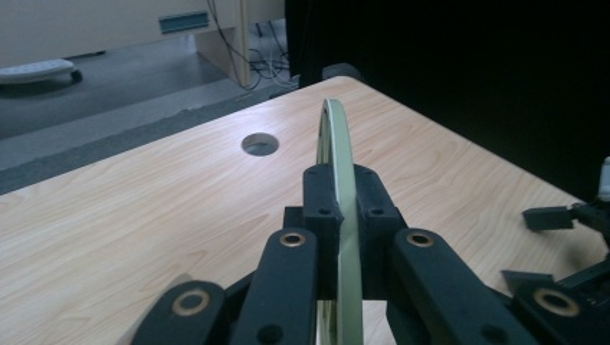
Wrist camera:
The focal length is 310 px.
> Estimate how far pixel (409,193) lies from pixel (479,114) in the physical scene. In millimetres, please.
682 mm
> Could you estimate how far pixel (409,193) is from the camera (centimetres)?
36.6 cm
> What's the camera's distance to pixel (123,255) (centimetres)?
28.3 cm
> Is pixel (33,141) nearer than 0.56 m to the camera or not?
no
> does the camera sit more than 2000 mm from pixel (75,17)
no
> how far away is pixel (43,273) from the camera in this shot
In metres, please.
0.265 m
